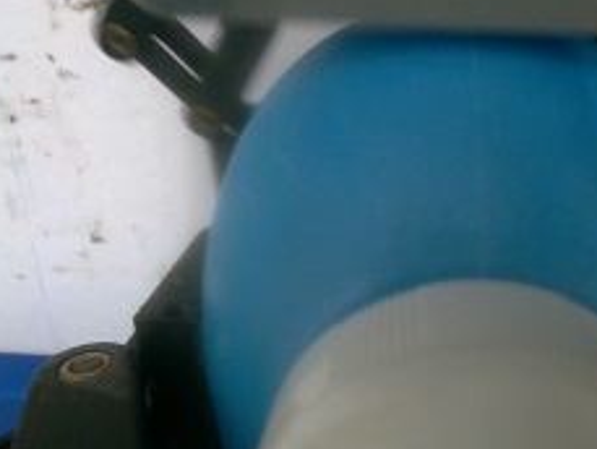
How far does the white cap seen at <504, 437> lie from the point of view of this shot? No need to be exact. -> Roughly 0.05 m.
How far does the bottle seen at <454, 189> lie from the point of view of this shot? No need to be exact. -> Roughly 0.08 m.
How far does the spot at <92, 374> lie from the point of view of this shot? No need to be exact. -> Roughly 0.09 m.
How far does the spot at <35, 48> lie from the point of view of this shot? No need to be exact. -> Roughly 0.30 m.
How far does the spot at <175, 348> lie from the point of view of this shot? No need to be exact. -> Roughly 0.09 m.
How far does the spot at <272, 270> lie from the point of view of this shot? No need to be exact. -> Roughly 0.08 m.
